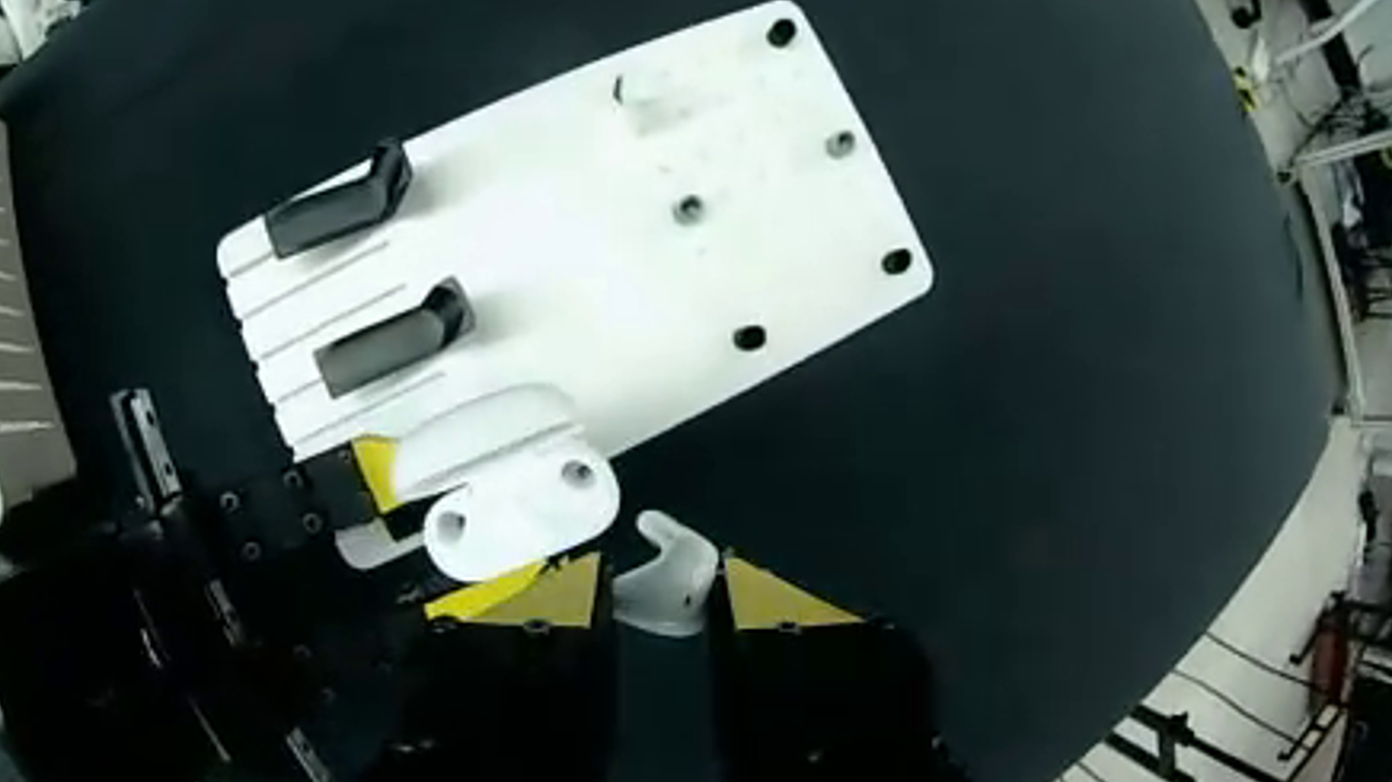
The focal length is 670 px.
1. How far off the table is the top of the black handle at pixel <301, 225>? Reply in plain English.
Its top is 0.042m up.
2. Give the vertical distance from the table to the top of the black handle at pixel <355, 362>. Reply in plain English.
Its top is 0.043m up.
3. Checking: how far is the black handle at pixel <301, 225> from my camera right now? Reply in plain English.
Depth: 0.237m.
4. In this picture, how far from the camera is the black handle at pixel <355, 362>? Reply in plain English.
0.237m.
